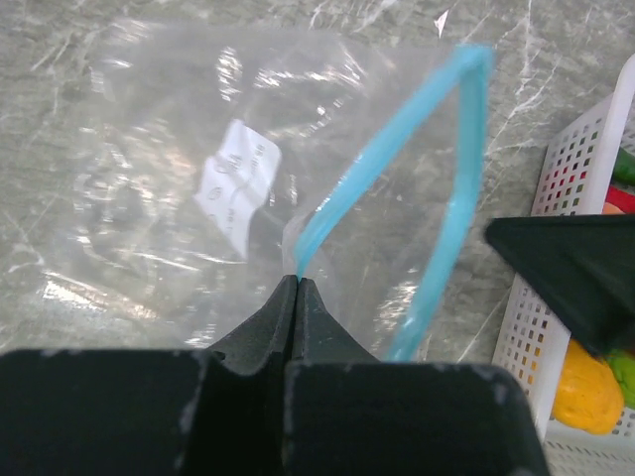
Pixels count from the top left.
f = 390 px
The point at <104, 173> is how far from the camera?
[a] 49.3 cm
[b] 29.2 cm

b

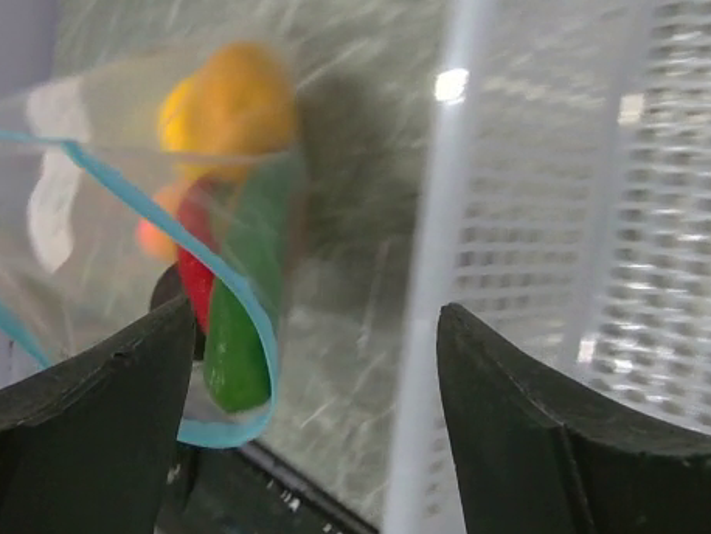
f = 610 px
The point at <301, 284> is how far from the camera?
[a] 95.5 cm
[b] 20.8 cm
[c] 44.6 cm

c

